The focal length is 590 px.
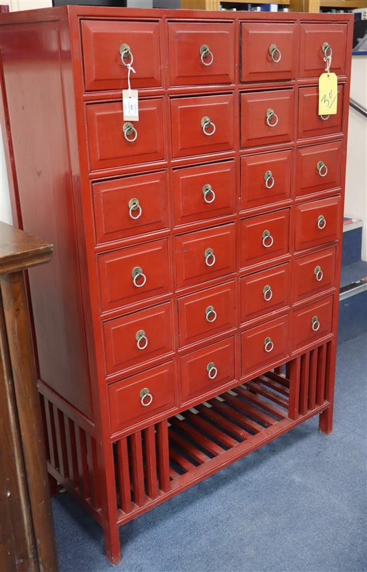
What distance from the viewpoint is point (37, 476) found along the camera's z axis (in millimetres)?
1508

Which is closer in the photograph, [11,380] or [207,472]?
[11,380]

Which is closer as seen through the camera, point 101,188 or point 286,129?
point 101,188

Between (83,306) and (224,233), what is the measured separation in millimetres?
491

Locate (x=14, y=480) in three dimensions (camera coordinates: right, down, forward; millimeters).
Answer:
(-423, 485, 1474)

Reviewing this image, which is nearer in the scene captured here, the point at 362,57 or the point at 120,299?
the point at 120,299

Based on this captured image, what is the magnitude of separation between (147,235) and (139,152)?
0.22 meters

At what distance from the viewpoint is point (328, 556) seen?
1817mm

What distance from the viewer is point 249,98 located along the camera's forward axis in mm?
1736

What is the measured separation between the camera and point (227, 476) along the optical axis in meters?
2.21

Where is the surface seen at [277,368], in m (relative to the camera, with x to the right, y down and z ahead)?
(0.44, 0.39, 2.77)

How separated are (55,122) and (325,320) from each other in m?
1.30

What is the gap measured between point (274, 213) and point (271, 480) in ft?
3.23

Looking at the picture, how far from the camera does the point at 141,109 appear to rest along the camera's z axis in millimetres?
1494

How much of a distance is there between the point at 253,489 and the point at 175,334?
75 centimetres

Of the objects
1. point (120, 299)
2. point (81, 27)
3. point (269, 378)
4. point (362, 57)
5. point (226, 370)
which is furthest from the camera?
point (362, 57)

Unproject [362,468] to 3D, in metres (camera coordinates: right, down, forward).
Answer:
(0.67, 0.69, 2.21)

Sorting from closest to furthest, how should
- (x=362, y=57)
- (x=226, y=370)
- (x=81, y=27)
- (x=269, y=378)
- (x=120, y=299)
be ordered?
(x=81, y=27)
(x=120, y=299)
(x=226, y=370)
(x=269, y=378)
(x=362, y=57)

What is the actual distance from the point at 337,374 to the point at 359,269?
0.75 metres

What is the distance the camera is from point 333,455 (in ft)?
7.54

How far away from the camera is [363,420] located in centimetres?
252

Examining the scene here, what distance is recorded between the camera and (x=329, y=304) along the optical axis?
7.42ft

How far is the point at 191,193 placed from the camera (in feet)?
5.46
